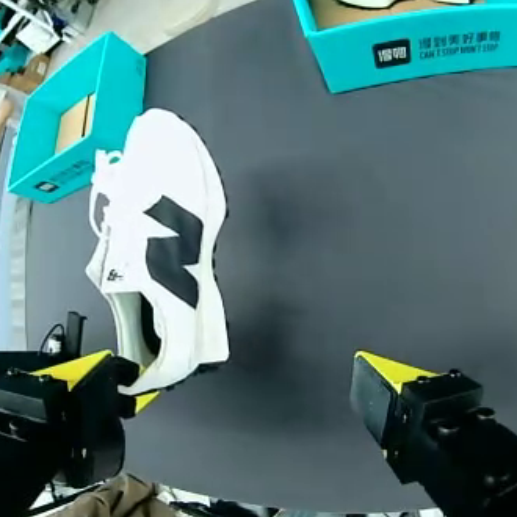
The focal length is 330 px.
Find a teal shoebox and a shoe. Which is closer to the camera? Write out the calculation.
Teal shoebox: pixel (105, 75), depth ≈ 58.0 cm
Shoe: pixel (160, 185), depth ≈ 30.2 cm
Depths: 30.2 < 58.0
Closer to the camera: shoe
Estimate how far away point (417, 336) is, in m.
0.369
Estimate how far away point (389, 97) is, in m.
0.434
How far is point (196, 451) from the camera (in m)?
0.482
